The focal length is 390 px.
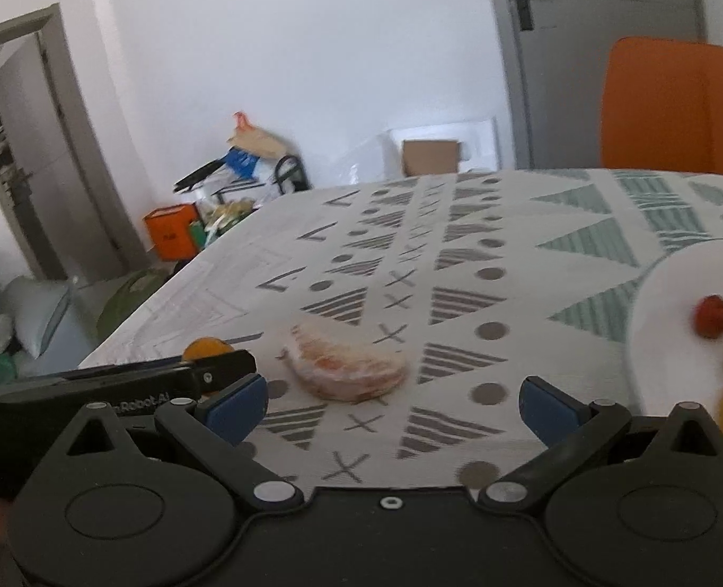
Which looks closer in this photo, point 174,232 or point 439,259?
point 439,259

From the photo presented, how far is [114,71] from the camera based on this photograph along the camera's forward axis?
1.851m

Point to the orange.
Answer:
[204,347]

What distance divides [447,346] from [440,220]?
0.529ft

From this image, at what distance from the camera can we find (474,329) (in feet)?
0.746

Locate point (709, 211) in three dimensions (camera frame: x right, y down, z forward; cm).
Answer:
(31.0, -7.3, 24.6)

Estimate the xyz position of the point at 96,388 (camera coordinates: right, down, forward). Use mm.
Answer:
(-102, 36, 123)

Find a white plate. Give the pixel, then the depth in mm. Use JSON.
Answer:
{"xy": [672, 294], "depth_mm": 160}

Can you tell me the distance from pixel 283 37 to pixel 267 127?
1.524 ft

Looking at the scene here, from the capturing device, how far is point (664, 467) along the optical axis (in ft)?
0.166

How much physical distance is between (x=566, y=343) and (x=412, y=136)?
153.7cm

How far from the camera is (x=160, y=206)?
7.806 ft

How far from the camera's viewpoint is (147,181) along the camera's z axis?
230.7cm

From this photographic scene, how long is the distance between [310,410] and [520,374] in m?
0.114

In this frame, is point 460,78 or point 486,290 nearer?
point 486,290

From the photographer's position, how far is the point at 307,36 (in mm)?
1446

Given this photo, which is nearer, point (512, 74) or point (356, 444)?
point (356, 444)

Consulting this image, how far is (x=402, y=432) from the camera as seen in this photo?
0.185m

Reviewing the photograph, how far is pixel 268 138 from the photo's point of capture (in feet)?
5.640
